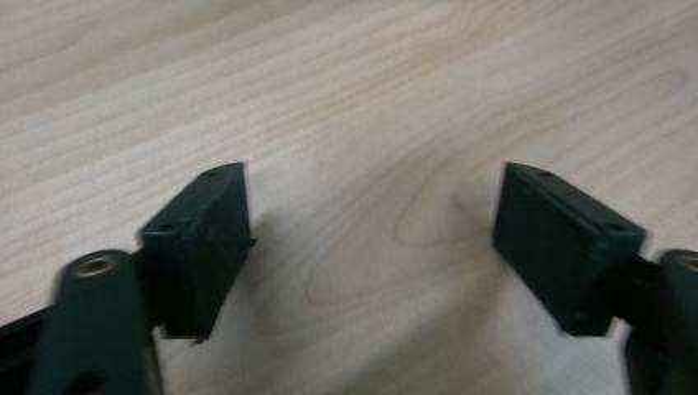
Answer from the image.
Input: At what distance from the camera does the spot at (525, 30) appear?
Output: 13.7 centimetres
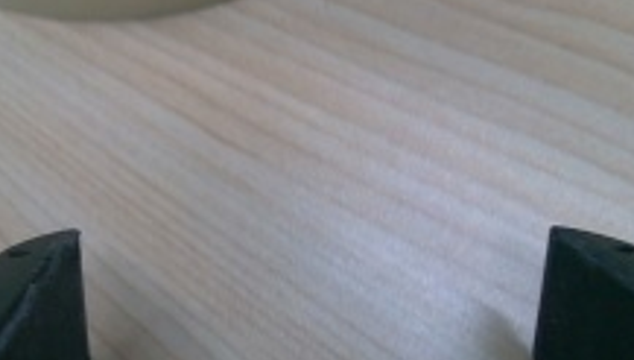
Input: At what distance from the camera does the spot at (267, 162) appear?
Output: 12.3 centimetres
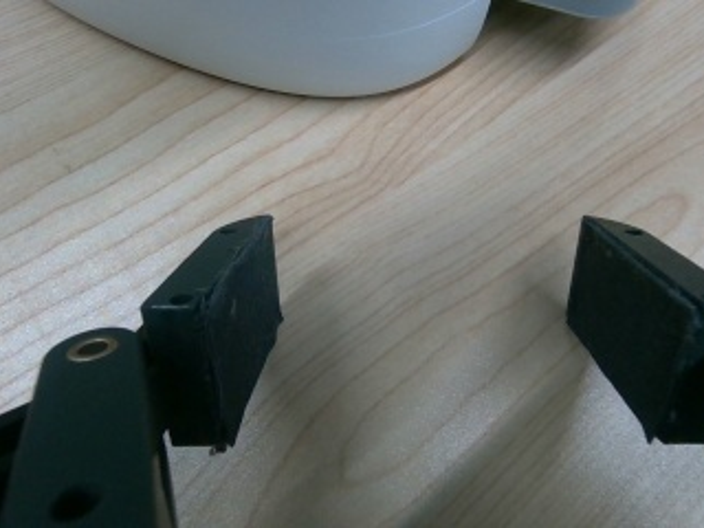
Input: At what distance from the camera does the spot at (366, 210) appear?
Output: 11.7 centimetres
